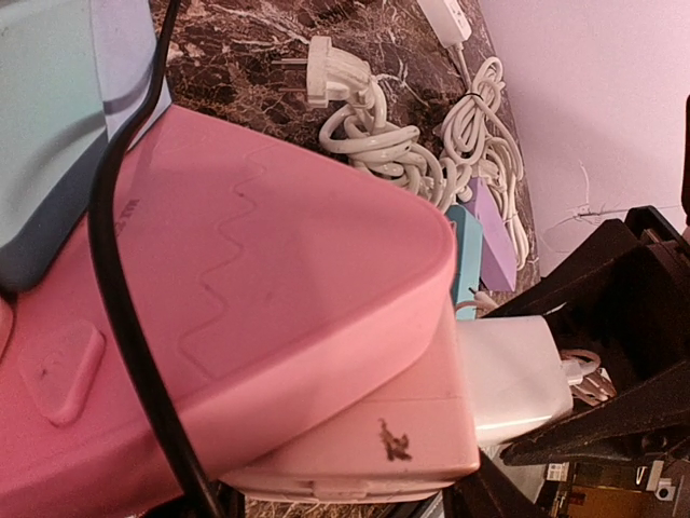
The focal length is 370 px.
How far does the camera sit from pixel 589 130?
0.55 metres

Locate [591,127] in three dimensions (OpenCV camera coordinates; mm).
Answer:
(472, -244, 541)

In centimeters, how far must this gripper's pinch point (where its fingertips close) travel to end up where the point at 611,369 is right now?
12.8

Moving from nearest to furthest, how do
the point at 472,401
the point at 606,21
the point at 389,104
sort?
the point at 472,401
the point at 389,104
the point at 606,21

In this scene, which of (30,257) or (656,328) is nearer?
(30,257)

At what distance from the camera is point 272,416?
2.07 inches

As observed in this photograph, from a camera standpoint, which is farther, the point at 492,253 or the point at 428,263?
the point at 492,253

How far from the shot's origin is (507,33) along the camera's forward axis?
56.6cm

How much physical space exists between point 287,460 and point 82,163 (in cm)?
7.2

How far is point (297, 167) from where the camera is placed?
75 mm

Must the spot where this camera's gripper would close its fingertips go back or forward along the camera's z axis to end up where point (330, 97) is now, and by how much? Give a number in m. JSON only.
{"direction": "forward", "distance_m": 0.067}

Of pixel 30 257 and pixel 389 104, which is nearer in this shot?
pixel 30 257

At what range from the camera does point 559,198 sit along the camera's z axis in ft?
2.07

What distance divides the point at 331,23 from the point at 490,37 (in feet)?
1.62

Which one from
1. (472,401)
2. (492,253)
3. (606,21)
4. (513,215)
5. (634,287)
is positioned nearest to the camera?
(472,401)

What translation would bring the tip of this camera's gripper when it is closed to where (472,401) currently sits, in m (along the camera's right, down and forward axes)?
(0.036, -0.015, 0.000)

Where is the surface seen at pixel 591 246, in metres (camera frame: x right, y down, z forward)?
(0.103, -0.006, 0.125)

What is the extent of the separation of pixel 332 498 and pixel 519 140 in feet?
2.38

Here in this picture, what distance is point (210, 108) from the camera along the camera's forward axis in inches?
6.50

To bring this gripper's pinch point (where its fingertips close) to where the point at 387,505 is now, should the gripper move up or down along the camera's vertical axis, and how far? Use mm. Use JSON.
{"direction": "down", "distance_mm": 142}

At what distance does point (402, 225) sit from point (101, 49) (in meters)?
0.08

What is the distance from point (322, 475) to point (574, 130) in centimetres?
73.0

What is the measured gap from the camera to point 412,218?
65 mm

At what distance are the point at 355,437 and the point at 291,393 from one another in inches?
0.90

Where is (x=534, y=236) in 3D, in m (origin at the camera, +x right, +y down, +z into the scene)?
(0.357, -0.042, 0.601)

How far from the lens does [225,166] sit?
7.6 cm

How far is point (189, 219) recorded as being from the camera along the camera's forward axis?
0.209ft
